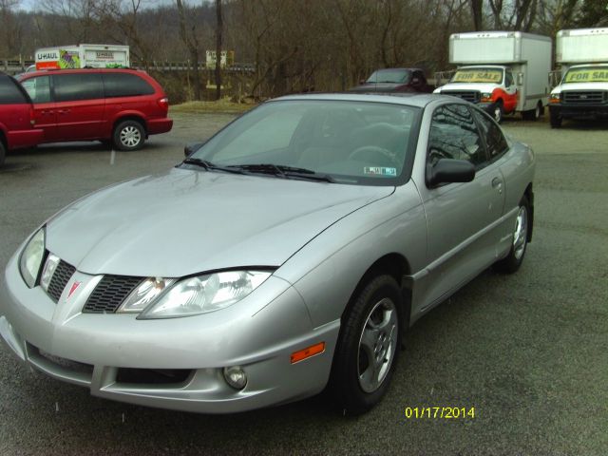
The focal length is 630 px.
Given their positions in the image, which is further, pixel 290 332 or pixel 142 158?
pixel 142 158

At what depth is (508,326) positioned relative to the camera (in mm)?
4270

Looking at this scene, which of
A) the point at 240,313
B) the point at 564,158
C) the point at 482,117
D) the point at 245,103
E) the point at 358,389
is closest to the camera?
the point at 240,313

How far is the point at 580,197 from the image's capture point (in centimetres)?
880

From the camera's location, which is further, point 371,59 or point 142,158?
point 371,59

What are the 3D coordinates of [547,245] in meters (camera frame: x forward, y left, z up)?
(6.32, -2.43, -0.18)

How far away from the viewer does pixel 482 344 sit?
3984mm

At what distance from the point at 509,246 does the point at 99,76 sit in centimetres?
1064

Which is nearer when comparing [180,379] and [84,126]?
[180,379]

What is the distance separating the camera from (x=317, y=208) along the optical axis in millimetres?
3139

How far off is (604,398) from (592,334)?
89cm

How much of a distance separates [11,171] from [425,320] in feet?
29.9

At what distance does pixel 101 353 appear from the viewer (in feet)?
8.20

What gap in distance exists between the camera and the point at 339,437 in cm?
292

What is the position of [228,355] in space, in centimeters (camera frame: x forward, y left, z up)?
(245, 29, -49)

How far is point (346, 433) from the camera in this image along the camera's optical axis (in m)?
2.95

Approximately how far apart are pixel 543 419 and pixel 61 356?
2.26 m

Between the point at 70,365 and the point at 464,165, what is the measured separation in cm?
230

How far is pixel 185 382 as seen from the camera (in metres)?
2.53

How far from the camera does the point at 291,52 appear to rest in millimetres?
28969

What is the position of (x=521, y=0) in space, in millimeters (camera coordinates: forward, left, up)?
(43844, -15012, 15734)

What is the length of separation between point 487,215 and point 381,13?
26700mm

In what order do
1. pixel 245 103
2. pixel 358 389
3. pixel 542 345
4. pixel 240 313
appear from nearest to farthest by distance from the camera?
pixel 240 313 → pixel 358 389 → pixel 542 345 → pixel 245 103
